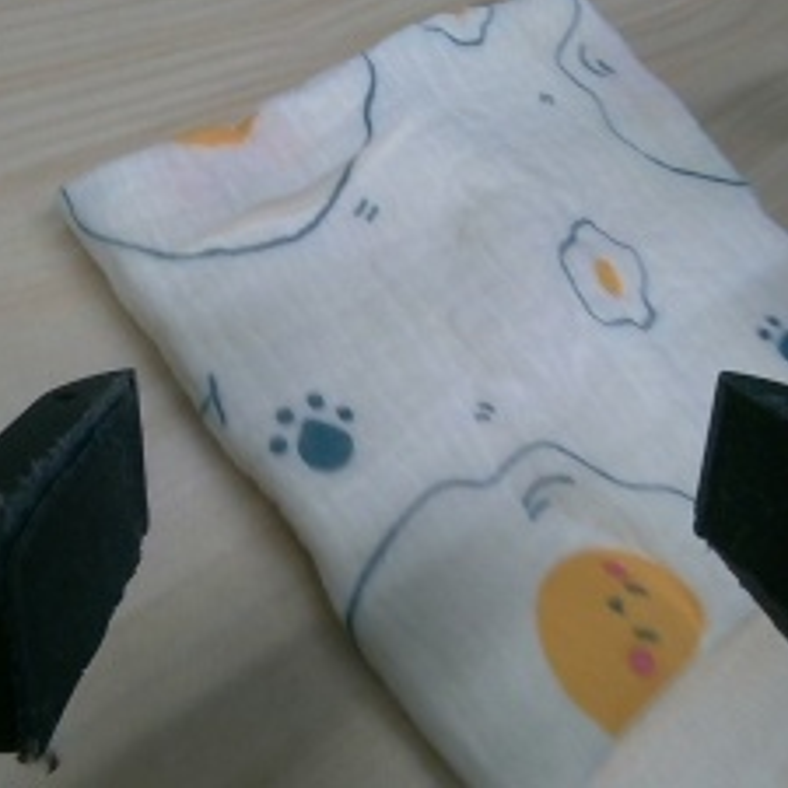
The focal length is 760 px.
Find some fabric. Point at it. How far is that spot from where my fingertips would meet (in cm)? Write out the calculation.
Where the fingertips would meet: at (426, 411), depth ≈ 11.2 cm
Fabric: at (453, 271), depth ≈ 16.1 cm
Ahead = object depth - fingertip depth = 16.1 - 11.2 = 4.9 cm
Right of the fingertips ≈ 1.0 cm
Down from the fingertips ≈ -2.7 cm
Total distance = √(ahead² + right² + down²) = √(4.9² + 1.0² + (-2.7)²) = 5.7 cm
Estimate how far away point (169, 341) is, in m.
0.140
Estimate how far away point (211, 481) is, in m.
0.137
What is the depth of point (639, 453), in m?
0.147
